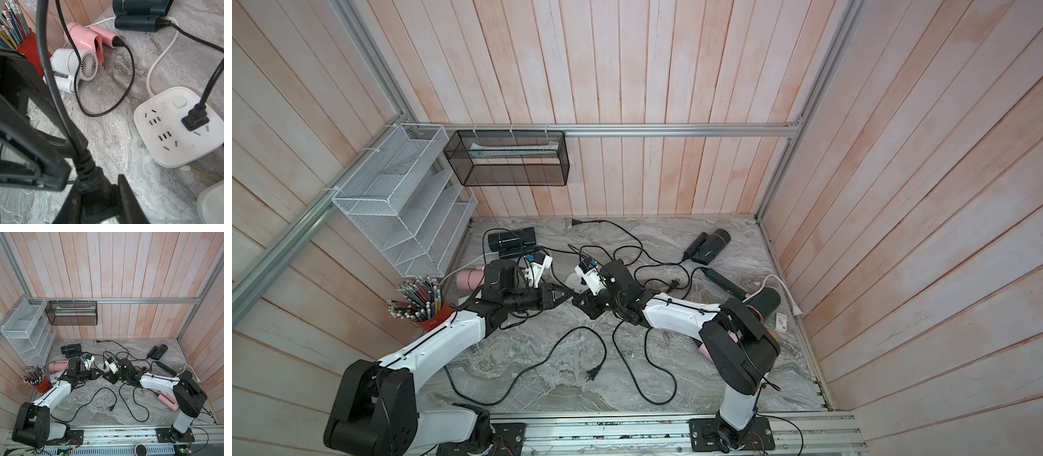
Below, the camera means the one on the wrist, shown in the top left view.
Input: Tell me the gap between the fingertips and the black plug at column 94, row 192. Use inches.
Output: approx. 1.2 in
